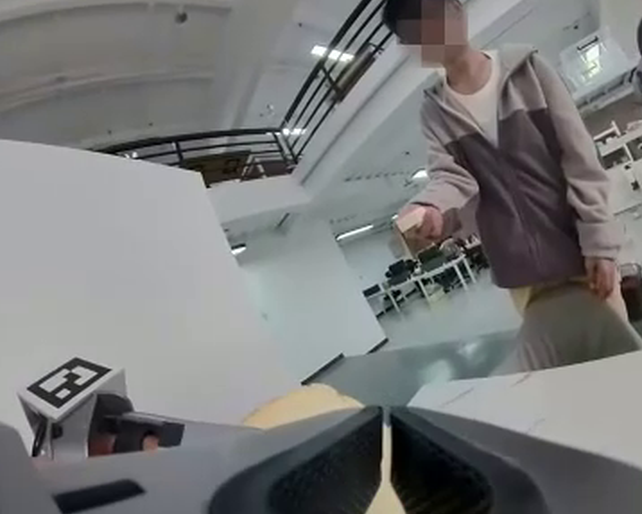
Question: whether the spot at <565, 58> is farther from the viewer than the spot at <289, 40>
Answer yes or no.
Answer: no

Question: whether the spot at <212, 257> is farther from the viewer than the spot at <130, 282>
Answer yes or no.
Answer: yes

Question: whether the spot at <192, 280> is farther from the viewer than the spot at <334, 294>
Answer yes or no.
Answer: no

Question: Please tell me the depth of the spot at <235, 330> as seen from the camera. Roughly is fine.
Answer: 4 ft

